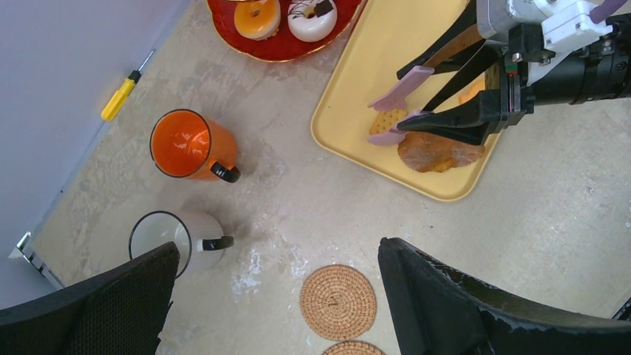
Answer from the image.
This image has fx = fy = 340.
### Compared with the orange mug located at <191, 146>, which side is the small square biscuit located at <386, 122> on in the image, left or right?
right

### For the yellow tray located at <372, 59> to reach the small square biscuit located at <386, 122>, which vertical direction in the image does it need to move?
down

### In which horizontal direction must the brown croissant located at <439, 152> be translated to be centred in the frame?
left

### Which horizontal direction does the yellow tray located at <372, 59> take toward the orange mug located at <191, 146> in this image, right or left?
left

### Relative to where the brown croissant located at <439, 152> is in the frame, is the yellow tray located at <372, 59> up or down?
up

